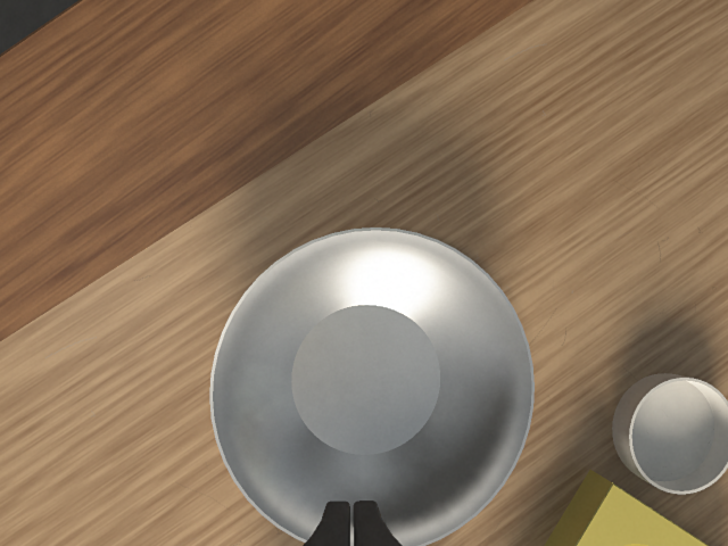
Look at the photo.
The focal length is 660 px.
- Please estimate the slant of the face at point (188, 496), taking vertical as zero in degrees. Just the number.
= 90
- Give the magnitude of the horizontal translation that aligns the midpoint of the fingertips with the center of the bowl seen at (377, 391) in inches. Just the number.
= 1
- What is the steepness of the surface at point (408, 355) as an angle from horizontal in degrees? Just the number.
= 0
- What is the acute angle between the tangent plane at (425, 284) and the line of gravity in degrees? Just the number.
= 51
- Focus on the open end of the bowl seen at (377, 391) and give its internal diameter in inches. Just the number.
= 5
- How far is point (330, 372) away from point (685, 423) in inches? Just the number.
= 7
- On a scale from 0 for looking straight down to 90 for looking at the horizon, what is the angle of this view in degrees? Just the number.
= 7
